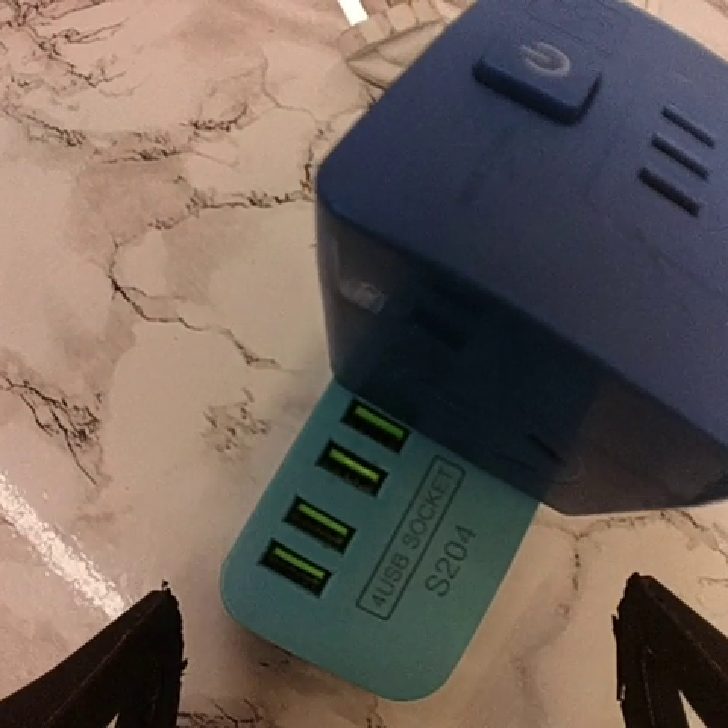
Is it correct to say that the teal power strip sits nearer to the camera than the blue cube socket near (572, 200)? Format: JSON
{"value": "no"}
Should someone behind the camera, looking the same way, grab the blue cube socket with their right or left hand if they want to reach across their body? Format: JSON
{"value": "left"}
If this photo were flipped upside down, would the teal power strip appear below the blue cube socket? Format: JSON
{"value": "no"}
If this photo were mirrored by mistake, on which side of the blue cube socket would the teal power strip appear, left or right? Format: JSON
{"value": "right"}
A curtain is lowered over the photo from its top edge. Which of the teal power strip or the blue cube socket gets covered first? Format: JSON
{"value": "the blue cube socket"}
